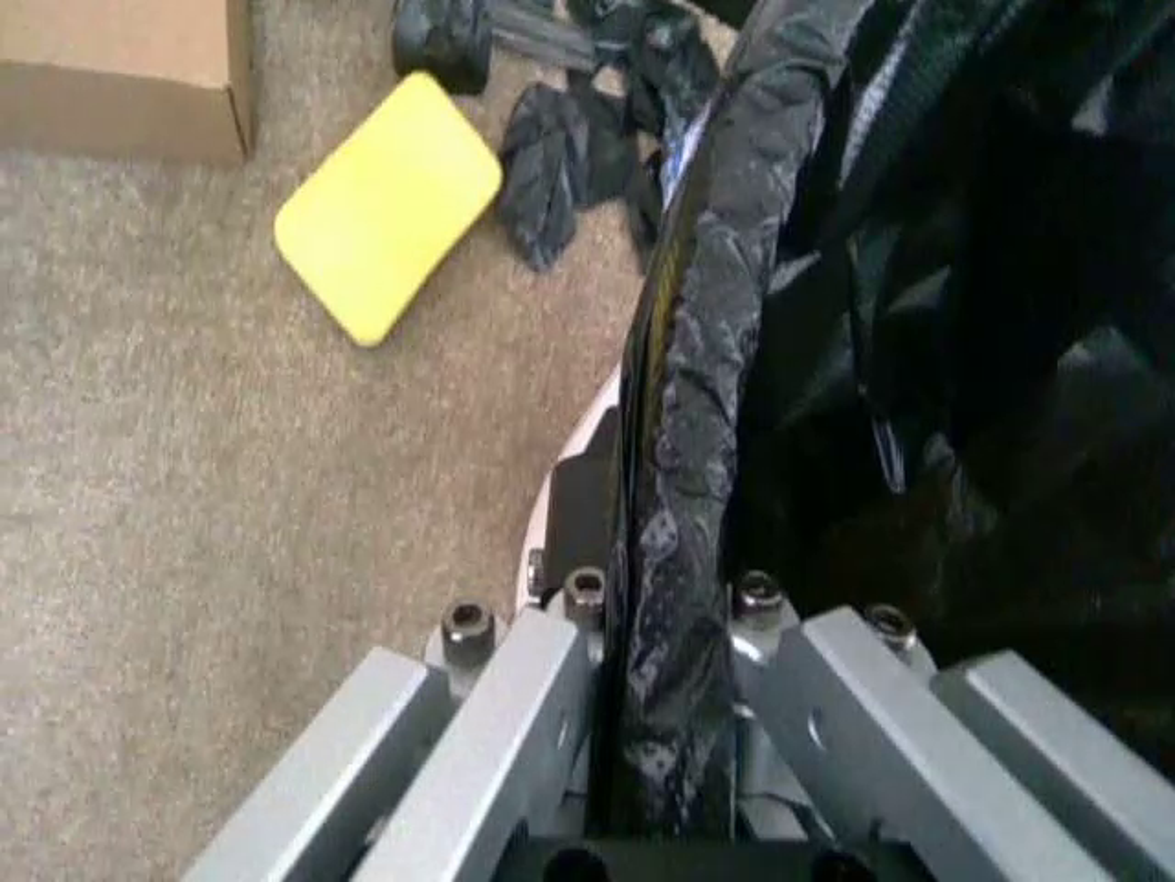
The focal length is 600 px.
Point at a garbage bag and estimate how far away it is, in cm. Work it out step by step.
Location: (443, 37)
Endpoints: (393, 46), (489, 46)
Size in the image = 489 - 393 = 96 px
Real size ≈ 5.7 cm
Depth = focal length * real size / size in the image = 600 * 5.7 / 96 = 35.6 cm
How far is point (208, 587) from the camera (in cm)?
28.4
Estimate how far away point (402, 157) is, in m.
0.323
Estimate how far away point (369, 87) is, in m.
0.349
